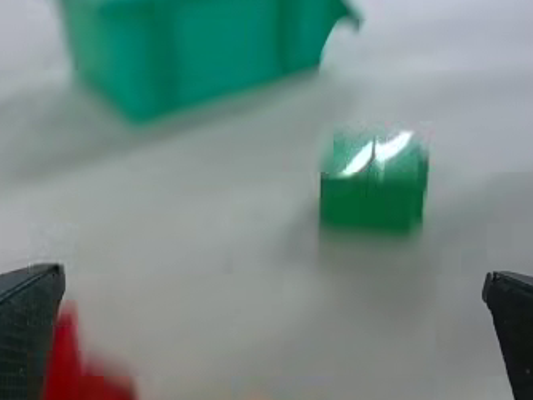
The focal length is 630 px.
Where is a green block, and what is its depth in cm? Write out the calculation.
Location: (375, 172)
Endpoints: (321, 179), (424, 183)
Size in pixels = √((424 - 321)² + (183 - 179)²) = 103 px
Real size ≈ 4.1 cm
Depth = focal length · real size / size in pixels = 630 · 4.1 / 103 = 25.1 cm
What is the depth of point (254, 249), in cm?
25.7
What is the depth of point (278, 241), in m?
0.261
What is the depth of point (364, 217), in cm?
25.9
